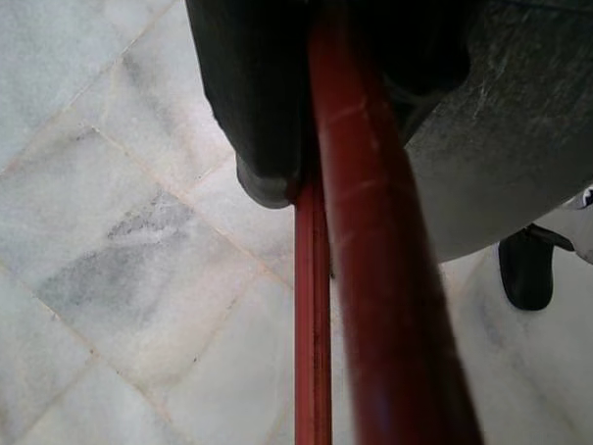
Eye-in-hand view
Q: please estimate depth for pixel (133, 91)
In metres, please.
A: 0.624
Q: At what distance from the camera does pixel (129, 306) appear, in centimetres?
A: 55.2
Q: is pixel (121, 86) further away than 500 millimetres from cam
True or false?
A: True.
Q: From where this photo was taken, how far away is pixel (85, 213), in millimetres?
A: 583
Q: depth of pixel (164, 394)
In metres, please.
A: 0.524
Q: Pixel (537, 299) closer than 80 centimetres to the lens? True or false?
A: True.
